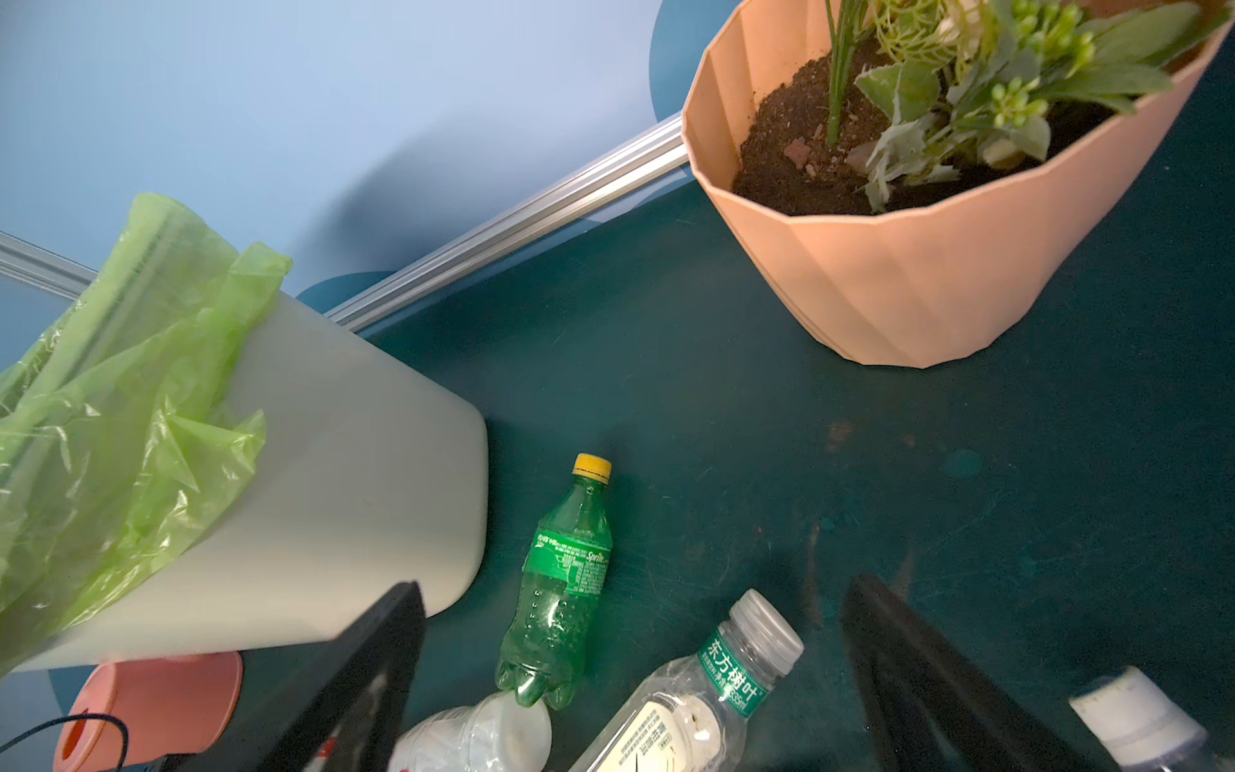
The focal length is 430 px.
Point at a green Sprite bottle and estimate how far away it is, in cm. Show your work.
Location: (568, 556)
Endpoints: (523, 572), (600, 590)
Size in the image = sqrt((600 - 523)^2 + (590 - 572)^2) = 79 px
Real size ≈ 5.8 cm
Depth = focal length * real size / size in the image = 430 * 5.8 / 79 = 31.6 cm
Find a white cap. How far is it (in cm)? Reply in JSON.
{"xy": [756, 617], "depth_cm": 24.9}
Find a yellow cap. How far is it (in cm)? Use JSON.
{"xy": [594, 468], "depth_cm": 34.9}
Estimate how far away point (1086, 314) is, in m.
0.26
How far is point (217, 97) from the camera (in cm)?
40.2
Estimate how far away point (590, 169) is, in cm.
43.1
